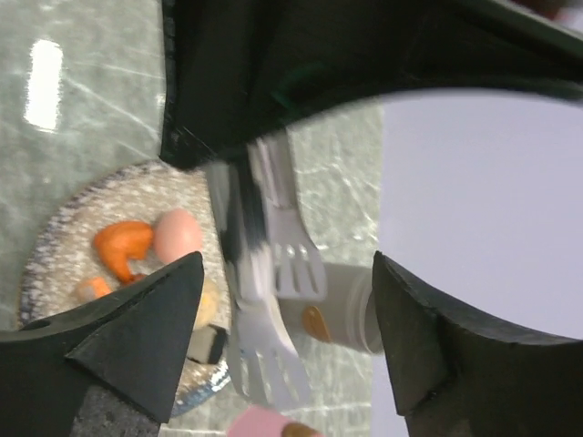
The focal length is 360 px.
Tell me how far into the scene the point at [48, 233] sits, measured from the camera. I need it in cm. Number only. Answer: 29.2
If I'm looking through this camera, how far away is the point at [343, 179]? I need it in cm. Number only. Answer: 64.0
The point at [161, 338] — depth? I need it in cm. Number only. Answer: 10.6
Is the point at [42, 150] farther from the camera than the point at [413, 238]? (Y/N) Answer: N.
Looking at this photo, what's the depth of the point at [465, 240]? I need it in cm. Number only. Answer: 63.0
